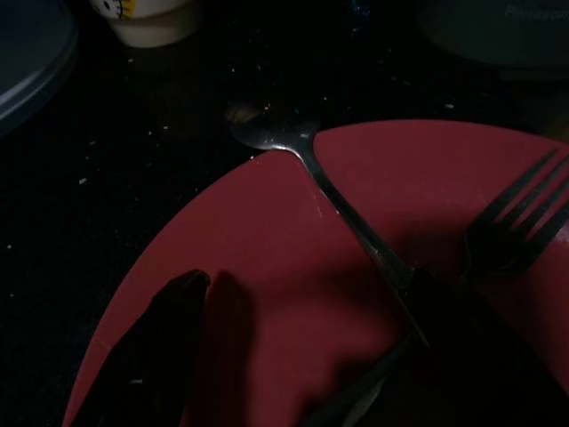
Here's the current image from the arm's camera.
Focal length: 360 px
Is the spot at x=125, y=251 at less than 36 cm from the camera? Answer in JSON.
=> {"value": true}
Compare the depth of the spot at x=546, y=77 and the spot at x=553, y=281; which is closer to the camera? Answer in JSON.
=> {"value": "spot at x=553, y=281"}
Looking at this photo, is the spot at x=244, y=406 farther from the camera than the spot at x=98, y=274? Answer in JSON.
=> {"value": false}
